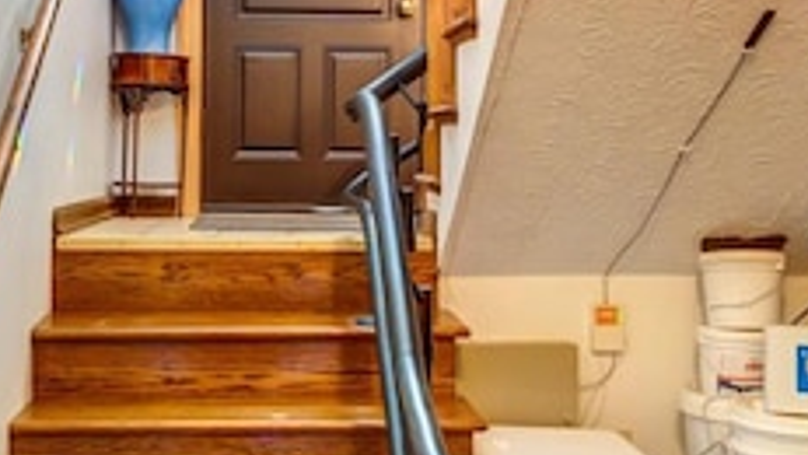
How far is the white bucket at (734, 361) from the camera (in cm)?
292.4
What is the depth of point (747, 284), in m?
2.96
